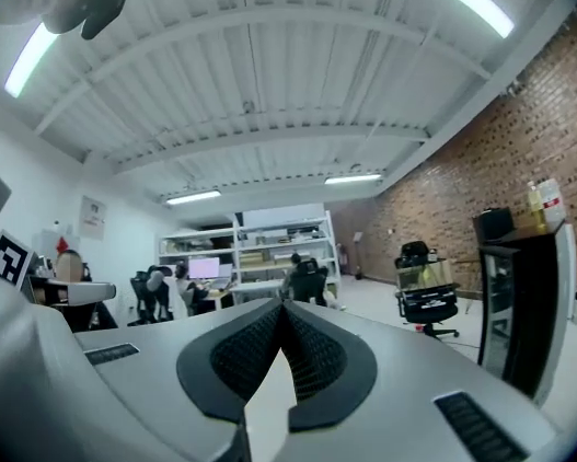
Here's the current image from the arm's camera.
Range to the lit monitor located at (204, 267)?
Around 3.84 meters.
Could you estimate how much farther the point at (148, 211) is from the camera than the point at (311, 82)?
Depth difference is 2.44 meters.
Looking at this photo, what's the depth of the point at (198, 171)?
3.73 meters, roughly.
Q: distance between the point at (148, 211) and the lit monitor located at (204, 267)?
approx 2.77 meters
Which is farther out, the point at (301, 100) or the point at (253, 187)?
The point at (253, 187) is the more distant one.
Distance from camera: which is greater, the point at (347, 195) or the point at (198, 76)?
The point at (347, 195).
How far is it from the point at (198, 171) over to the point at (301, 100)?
I get 3.08 meters.
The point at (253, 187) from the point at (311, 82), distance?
About 3.46 meters.
